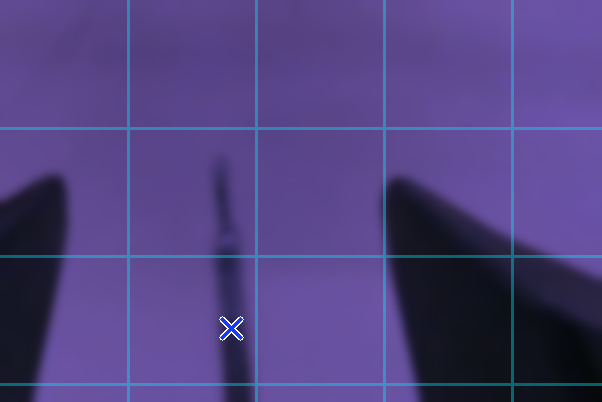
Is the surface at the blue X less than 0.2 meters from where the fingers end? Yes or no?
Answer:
yes
